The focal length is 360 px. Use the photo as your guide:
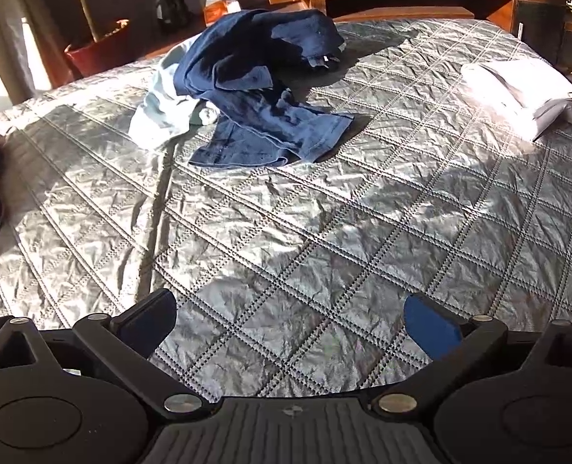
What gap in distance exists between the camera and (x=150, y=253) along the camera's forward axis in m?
0.309

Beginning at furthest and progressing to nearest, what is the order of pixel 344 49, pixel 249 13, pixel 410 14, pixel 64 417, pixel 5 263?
pixel 410 14
pixel 344 49
pixel 249 13
pixel 5 263
pixel 64 417

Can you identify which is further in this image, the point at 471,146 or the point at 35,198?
the point at 35,198

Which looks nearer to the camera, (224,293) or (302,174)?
(224,293)

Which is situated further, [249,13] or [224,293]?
[249,13]

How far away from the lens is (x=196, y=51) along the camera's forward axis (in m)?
0.391

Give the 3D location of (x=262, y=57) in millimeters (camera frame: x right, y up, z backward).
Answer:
(-31, 226, -432)

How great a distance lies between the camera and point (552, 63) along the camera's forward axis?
1063 millimetres

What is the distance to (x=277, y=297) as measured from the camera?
0.267 metres

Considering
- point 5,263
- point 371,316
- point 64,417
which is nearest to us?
point 64,417

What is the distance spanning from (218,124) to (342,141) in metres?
0.153

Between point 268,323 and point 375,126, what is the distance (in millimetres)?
249

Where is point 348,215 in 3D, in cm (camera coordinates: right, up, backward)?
(5.4, 1.4, -30.6)

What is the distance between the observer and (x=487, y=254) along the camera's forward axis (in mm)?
259

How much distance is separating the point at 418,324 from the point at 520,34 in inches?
56.07

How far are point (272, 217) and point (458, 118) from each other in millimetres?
252

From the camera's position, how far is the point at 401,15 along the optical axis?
964 millimetres

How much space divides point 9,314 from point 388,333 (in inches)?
13.84

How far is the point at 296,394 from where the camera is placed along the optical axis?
21.9 cm

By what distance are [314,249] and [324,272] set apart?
0.076 ft

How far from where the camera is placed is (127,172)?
393 mm

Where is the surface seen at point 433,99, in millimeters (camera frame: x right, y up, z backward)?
(185, 165, -405)

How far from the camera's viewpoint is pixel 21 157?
1.556 ft
